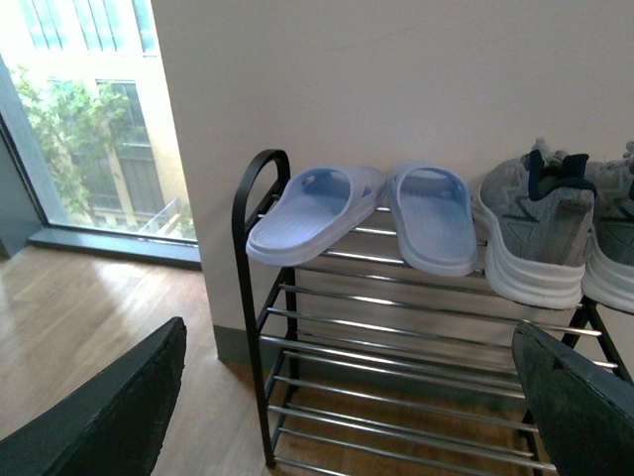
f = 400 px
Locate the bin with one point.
I don't see the bin anywhere in the frame.

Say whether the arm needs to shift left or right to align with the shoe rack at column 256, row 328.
Left

